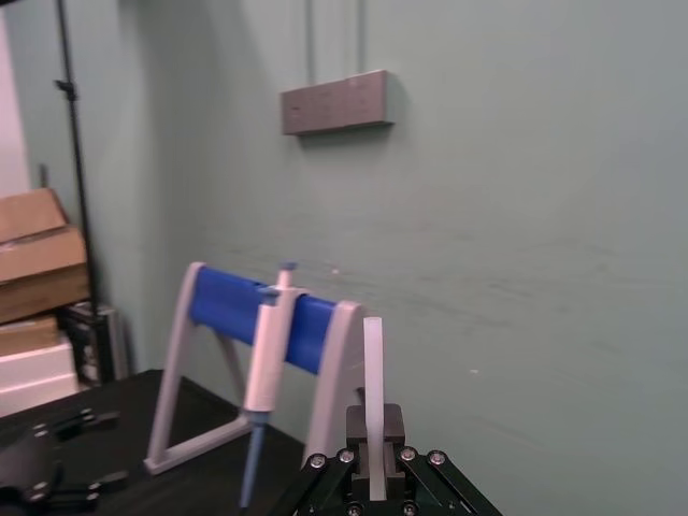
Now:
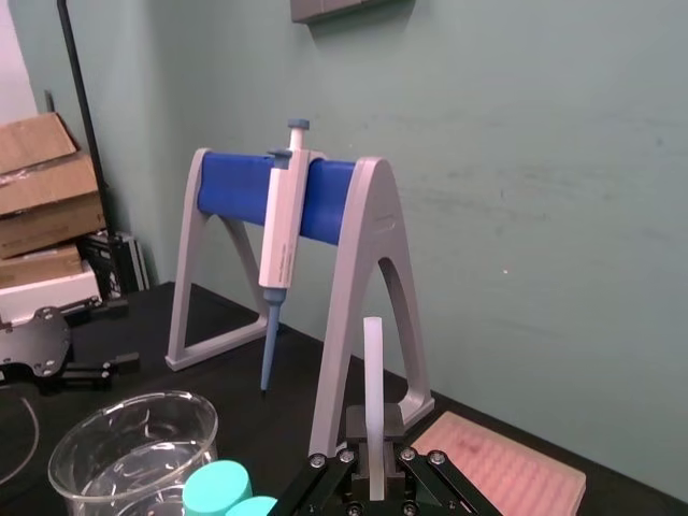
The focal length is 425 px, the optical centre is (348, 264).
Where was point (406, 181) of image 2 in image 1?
[383, 280]
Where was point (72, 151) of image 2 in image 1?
[61, 224]
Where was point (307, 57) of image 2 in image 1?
[295, 163]
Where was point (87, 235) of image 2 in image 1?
[67, 306]
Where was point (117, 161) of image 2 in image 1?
[105, 235]
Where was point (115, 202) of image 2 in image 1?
[98, 273]
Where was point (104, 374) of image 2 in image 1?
[92, 496]
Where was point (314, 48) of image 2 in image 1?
[301, 157]
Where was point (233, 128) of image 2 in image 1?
[222, 217]
